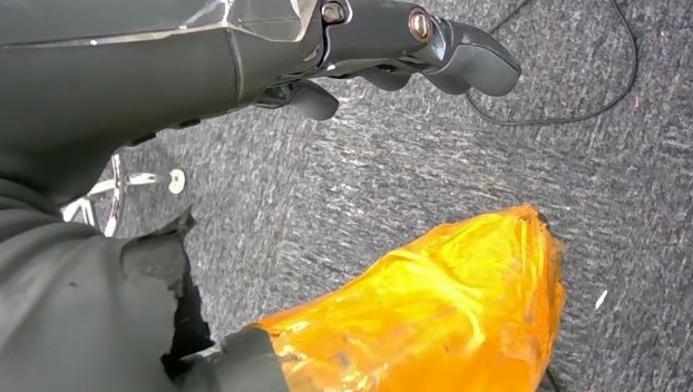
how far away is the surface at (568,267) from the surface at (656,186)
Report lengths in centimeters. 16.3 centimeters
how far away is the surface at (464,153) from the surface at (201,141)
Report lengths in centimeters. 58.8 centimeters
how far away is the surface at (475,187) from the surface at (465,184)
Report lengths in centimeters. 1.8 centimeters
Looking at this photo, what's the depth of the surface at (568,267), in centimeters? 67.4 centimeters
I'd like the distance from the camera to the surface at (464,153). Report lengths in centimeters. 76.9 centimeters
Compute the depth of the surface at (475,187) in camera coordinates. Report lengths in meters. 0.755 meters
